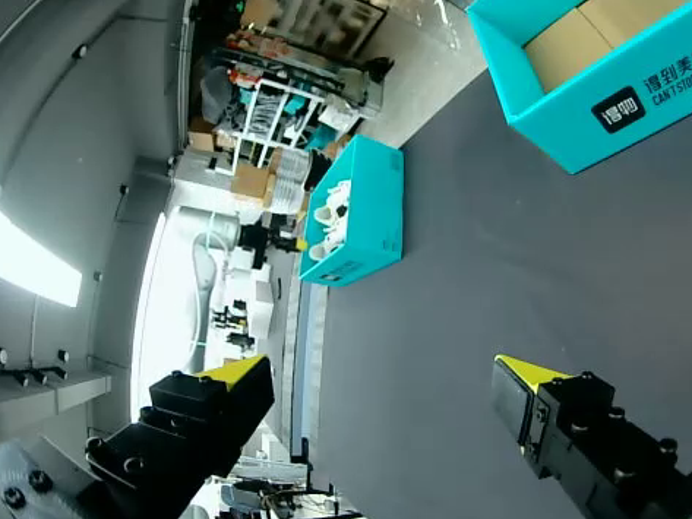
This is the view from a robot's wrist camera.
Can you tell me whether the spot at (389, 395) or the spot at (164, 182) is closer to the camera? The closer one is the spot at (389, 395).
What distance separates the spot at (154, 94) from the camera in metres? It's about 3.16 metres away.
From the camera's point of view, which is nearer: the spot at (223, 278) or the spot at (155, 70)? It's the spot at (155, 70).
